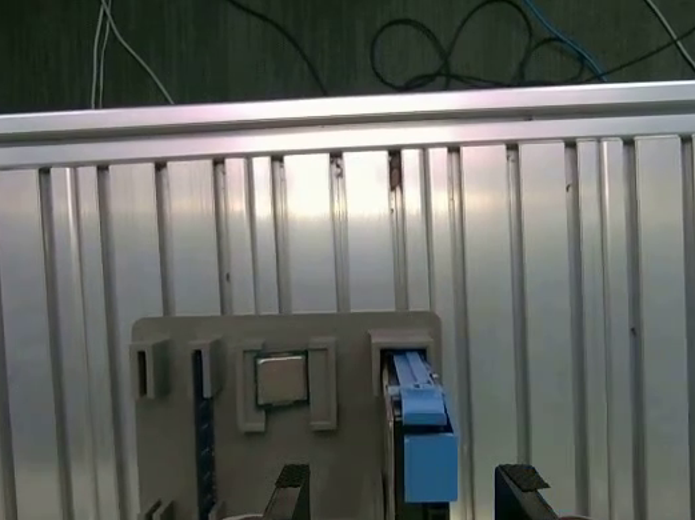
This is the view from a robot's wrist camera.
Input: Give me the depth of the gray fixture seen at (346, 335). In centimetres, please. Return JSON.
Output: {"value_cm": 35.2}
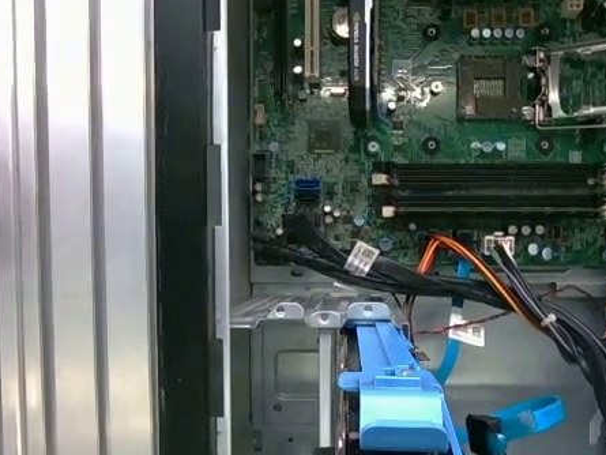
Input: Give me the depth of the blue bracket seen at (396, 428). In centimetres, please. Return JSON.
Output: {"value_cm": 10.5}
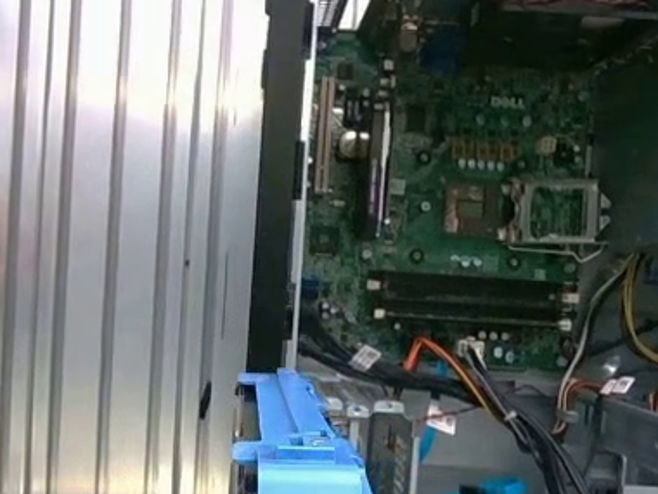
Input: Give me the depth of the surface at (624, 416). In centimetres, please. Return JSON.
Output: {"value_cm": 46.5}
